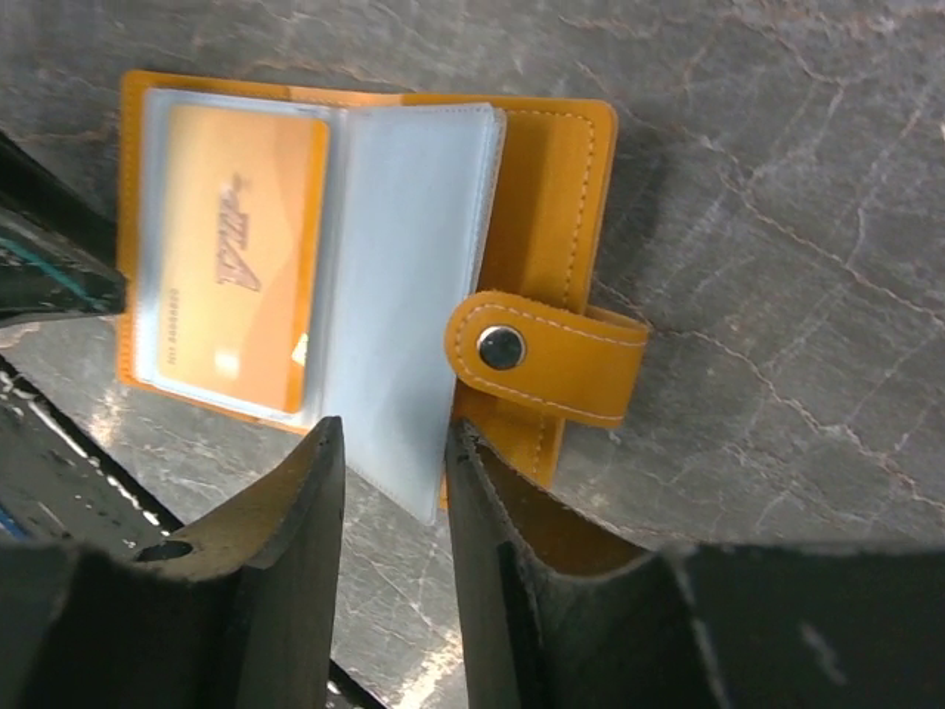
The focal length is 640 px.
> What is the depth value of the orange credit card at pixel (x=245, y=155)? Answer in centimeters.
I'd say 18.1 centimeters.
> The orange credit card at pixel (x=245, y=155): left or right of the hand?
The answer is left.
> Estimate how far the card holder at pixel (x=406, y=188) sits to the left or right of the gripper tips. Answer in centimeters.
About 0.3 centimeters right, I think.
> Along the gripper's pointing direction, how far is the fingertip plane from the card holder at pixel (x=406, y=188)? Answer in centimeters.
The card holder at pixel (x=406, y=188) is 4.6 centimeters ahead.
